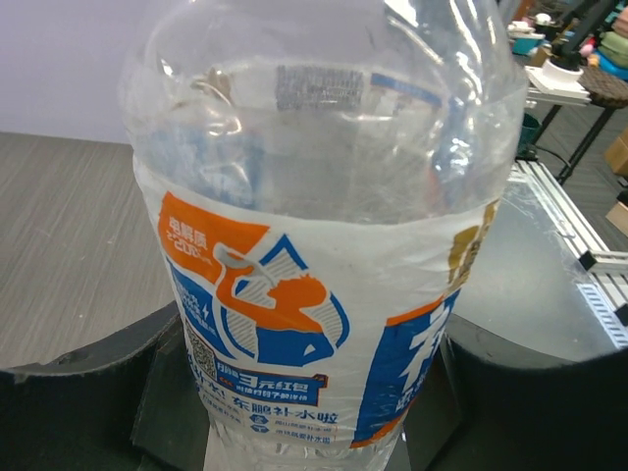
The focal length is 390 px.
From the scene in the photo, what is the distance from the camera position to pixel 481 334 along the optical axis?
0.09m

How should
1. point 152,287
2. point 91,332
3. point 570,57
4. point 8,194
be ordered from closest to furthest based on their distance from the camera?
1. point 91,332
2. point 152,287
3. point 8,194
4. point 570,57

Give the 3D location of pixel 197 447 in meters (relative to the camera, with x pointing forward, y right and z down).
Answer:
(0.109, -0.034, 0.060)

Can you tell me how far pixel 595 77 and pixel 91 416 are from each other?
6.637 ft

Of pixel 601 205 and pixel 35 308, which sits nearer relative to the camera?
pixel 35 308

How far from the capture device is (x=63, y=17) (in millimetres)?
604

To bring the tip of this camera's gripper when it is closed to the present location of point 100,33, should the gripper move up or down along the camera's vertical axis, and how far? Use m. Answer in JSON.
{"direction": "up", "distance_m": 0.352}

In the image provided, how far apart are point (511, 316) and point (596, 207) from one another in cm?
225.3

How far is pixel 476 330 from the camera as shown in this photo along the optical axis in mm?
93

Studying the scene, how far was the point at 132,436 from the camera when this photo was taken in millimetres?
70

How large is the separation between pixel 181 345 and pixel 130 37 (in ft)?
2.30

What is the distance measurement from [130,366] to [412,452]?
0.08m

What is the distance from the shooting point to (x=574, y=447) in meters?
0.05

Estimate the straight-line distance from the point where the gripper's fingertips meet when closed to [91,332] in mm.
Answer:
423

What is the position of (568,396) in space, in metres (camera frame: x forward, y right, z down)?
(0.048, 0.032, 0.020)

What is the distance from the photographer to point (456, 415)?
0.254ft

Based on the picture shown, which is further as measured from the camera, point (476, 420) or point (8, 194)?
point (8, 194)

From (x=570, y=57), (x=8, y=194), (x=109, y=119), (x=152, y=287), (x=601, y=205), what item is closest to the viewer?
(x=152, y=287)

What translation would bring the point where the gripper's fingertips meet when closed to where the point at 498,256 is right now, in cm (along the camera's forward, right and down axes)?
(53.1, 33.0, 1.5)

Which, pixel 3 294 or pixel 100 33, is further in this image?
pixel 100 33

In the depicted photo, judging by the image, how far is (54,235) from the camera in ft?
1.81

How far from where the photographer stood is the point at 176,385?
92 mm

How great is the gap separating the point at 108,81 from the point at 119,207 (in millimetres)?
245

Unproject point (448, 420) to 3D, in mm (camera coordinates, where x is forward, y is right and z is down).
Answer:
(82, 29, 39)

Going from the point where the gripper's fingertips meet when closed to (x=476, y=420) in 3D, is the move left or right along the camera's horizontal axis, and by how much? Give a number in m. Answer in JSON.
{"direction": "right", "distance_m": 0.032}

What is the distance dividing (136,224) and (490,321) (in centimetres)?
55.7

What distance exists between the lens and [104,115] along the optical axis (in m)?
0.72
